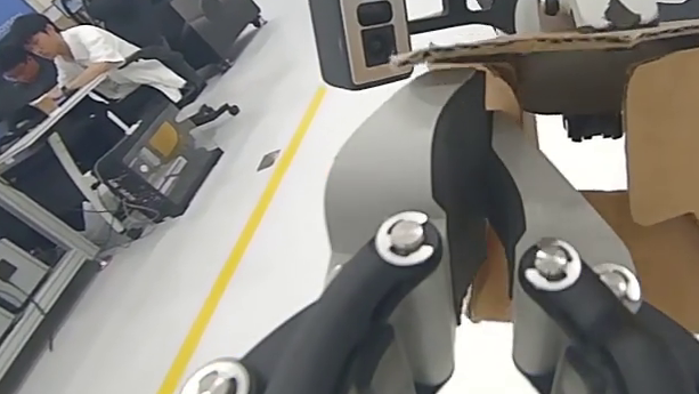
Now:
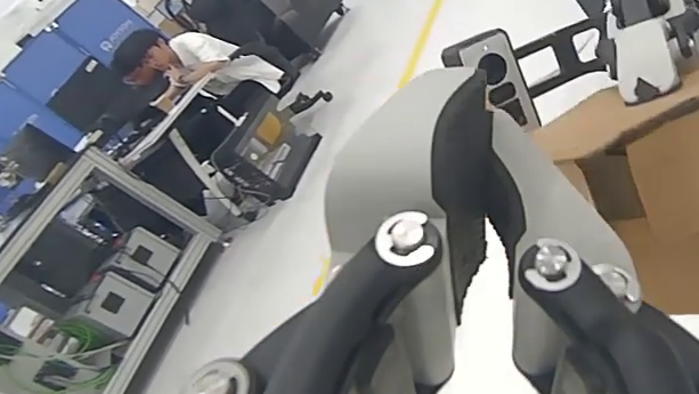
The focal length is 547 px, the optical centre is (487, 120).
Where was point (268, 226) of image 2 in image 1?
[154, 245]
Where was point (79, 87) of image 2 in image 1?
out of view
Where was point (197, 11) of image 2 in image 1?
[96, 8]
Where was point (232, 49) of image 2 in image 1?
[130, 50]
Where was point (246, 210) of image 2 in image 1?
[130, 227]
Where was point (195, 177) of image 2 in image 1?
[75, 187]
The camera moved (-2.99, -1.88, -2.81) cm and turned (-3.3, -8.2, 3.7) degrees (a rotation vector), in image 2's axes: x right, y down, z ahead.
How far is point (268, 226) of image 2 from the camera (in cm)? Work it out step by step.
Same point in image 1: (154, 245)
Lens distortion: too large to triangulate
Depth by eye ≈ 291.2 cm
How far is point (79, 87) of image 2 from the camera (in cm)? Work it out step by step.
Same point in image 1: out of view, so can't triangulate
Depth by eye ≈ 266.4 cm
